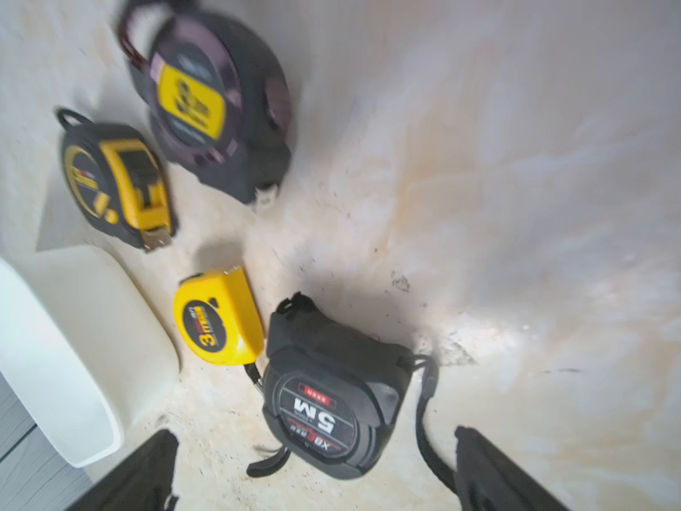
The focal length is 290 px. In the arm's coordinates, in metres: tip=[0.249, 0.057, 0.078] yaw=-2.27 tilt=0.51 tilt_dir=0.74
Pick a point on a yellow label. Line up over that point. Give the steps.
Yellow label: pixel (188, 100)
Where the gripper would land: (356, 372)
Offset right in the picture ≈ -0.074 m
Offset up in the picture ≈ 0.097 m
Picture right, in the arm's axes = (cos(yaw), sin(yaw)) = (cos(-2.27), sin(-2.27)) = (-0.644, -0.765)
Picture up, in the arm's axes = (-sin(yaw), cos(yaw)) = (0.765, -0.644)
Move = offset right × picture right + offset up × picture up = -0.074 × (-0.644, -0.765) + 0.097 × (0.765, -0.644) = (0.122, -0.006) m
New position = tip + move = (0.249, 0.057) + (0.122, -0.006) = (0.371, 0.051) m
Length of the move = √(0.122² + (-0.006)²) = 0.122 m
Lined up already (within 0.02 m)? 0.122 ≥ 0.02, so no
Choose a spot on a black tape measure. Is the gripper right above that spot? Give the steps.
Black tape measure: pixel (208, 80)
Where the gripper would land: (356, 372)
Offset right in the picture ≈ -0.062 m
Offset up in the picture ≈ 0.102 m
Picture right, in the arm's axes = (cos(yaw), sin(yaw)) = (cos(-2.27), sin(-2.27)) = (-0.644, -0.765)
Picture up, in the arm's axes = (-sin(yaw), cos(yaw)) = (0.765, -0.644)
Move = offset right × picture right + offset up × picture up = -0.062 × (-0.644, -0.765) + 0.102 × (0.765, -0.644) = (0.118, -0.018) m
New position = tip + move = (0.249, 0.057) + (0.118, -0.018) = (0.367, 0.039) m
Length of the move = √(0.118² + (-0.018)²) = 0.119 m
Lined up (within 0.02 m)? 0.119 ≥ 0.02, so no
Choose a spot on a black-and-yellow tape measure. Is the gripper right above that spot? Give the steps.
Black-and-yellow tape measure: pixel (112, 171)
Where the gripper would land: (356, 372)
Offset right in the picture ≈ -0.153 m
Offset up in the picture ≈ 0.069 m
Picture right, in the arm's axes = (cos(yaw), sin(yaw)) = (cos(-2.27), sin(-2.27)) = (-0.644, -0.765)
Picture up, in the arm's axes = (-sin(yaw), cos(yaw)) = (0.765, -0.644)
Move = offset right × picture right + offset up × picture up = -0.153 × (-0.644, -0.765) + 0.069 × (0.765, -0.644) = (0.151, 0.073) m
New position = tip + move = (0.249, 0.057) + (0.151, 0.073) = (0.400, 0.130) m
Length of the move = √(0.151² + 0.073²) = 0.168 m
Lined up (within 0.02 m)? 0.168 ≥ 0.02, so no
